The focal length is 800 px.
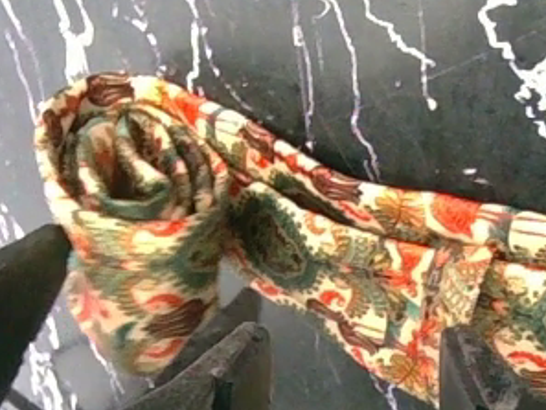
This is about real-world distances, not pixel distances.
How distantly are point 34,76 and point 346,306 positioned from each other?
18.3cm

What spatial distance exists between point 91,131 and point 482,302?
0.407 ft

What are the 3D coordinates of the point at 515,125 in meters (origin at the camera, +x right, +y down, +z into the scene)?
(0.052, -0.017, 0.165)

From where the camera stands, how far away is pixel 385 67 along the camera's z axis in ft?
0.617

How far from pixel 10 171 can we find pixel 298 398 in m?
0.198

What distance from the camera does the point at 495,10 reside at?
15.8cm

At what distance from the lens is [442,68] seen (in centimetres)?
17.5

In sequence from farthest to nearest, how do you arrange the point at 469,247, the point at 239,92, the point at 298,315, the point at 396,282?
1. the point at 298,315
2. the point at 239,92
3. the point at 396,282
4. the point at 469,247

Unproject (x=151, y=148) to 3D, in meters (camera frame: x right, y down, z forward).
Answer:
(-0.034, -0.016, 0.243)

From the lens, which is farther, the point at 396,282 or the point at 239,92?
the point at 239,92

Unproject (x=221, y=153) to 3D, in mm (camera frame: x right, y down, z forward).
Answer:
(-14, -15, 239)

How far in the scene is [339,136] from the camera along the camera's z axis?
210 mm

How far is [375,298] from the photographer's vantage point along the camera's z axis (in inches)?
8.09

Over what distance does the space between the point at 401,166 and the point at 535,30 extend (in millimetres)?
54

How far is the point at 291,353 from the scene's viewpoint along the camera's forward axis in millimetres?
272

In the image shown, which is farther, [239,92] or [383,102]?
[239,92]

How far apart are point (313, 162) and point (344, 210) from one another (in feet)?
0.051

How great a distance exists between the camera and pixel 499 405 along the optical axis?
3.76 inches

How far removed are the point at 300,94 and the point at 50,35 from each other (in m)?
0.134

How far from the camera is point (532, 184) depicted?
0.548ft

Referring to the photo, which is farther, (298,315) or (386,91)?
(298,315)

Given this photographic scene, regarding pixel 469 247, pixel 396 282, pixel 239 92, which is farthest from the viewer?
pixel 239 92

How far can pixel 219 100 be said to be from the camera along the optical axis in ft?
0.802
